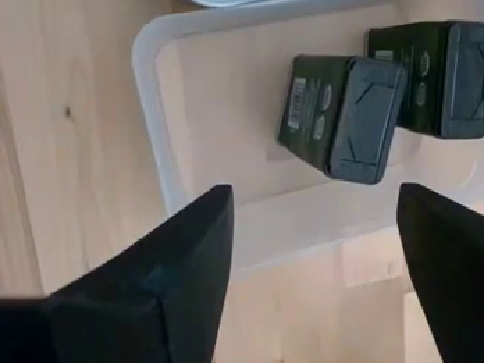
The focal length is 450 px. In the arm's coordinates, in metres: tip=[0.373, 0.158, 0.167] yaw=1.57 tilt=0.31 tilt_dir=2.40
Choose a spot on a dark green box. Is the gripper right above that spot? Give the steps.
Dark green box: pixel (345, 88)
Spot straight below the gripper: (230, 122)
Offset right in the image ≈ 0.043 m
Offset up in the image ≈ 0.024 m
Image right, in the arm's axes = (cos(yaw), sin(yaw)) = (cos(1.57), sin(1.57)) = (0.001, 1.000)
Image up, in the arm's axes = (-sin(yaw), cos(yaw)) = (-1.000, 0.001)
Move = offset right · image right + offset up · image up = 0.043 · (0.001, 1.000) + 0.024 · (-1.000, 0.001) = (-0.024, 0.043) m
New position = tip + move = (0.373, 0.158) + (-0.024, 0.043) = (0.349, 0.201) m
Length of the move = √((-0.024)² + 0.043²) = 0.049 m
Lined up (within 0.02 m)? 0.049 ≥ 0.02, so no
